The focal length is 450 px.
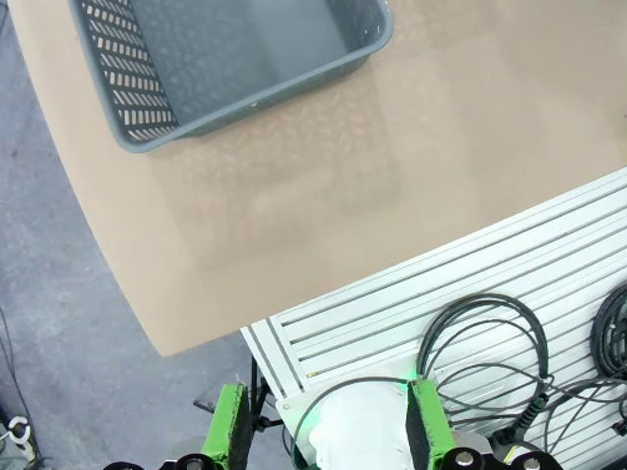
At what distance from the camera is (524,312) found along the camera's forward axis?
59.2 centimetres

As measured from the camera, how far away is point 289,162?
1.442ft

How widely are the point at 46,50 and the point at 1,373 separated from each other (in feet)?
5.66

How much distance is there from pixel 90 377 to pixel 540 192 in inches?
64.67

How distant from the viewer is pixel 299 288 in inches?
18.29

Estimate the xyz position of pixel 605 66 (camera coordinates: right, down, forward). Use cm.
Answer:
(31.4, -18.7, 39.3)

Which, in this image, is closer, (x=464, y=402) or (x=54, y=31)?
(x=54, y=31)

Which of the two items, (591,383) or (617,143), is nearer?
(617,143)

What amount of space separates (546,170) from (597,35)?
168 millimetres

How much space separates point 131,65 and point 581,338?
70.3cm

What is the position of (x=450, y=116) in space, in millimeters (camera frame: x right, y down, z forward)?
(134, -117, 420)

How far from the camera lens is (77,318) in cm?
147.0

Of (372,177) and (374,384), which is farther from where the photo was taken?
(374,384)

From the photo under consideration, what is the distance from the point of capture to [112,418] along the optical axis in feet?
5.06

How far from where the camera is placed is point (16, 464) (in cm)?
148.1

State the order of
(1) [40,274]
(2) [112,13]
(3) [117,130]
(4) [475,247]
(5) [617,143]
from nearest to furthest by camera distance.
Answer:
(3) [117,130] → (2) [112,13] → (5) [617,143] → (4) [475,247] → (1) [40,274]

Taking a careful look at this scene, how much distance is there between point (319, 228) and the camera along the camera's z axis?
451 millimetres

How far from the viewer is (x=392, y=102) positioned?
1.383ft

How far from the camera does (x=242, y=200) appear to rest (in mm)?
450

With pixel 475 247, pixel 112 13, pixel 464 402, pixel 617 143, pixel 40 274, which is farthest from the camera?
pixel 40 274

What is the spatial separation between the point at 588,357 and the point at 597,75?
445mm

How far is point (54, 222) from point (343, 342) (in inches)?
49.04

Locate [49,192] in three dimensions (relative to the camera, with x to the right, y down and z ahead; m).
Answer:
(-0.918, -0.159, 1.381)
